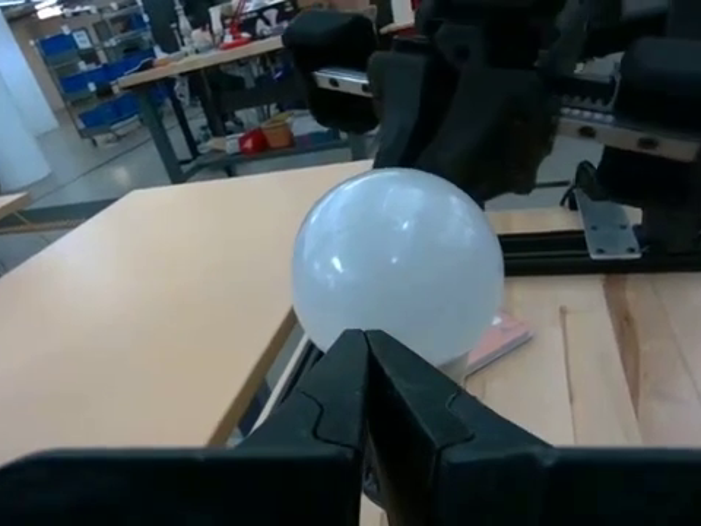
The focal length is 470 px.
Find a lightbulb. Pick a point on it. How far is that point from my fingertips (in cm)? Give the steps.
Where the fingertips would meet: pixel (364, 349), depth ~ 11.0 cm
Lightbulb: pixel (396, 272), depth ~ 12.1 cm
Ahead = object depth - fingertip depth = 12.1 - 11.0 = 1.1 cm
Right of the fingertips ~ 0.9 cm
Down from the fingertips ~ -1.8 cm
Total distance = sqrt(ahead**2 + right**2 + down**2) = sqrt(1.1**2 + 0.9**2 + (-1.8)**2) = 2.3 cm
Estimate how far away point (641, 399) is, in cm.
38.2
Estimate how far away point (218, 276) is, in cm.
73.8
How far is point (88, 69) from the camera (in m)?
4.930
